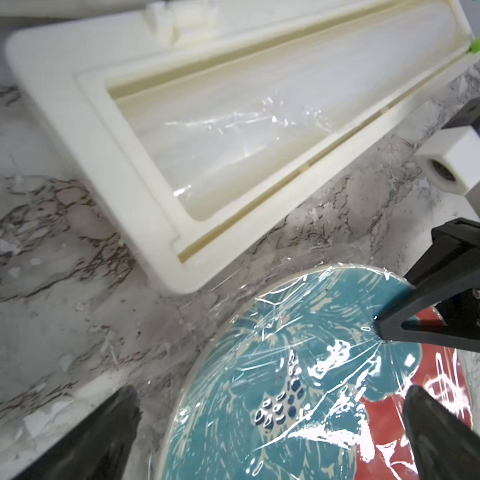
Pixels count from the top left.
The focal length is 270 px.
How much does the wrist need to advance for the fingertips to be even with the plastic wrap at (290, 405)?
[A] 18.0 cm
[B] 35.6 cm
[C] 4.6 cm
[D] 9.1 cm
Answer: C
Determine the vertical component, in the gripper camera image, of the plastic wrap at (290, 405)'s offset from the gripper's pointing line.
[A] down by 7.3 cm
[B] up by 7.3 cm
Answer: A
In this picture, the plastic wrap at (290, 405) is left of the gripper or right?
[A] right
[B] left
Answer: A
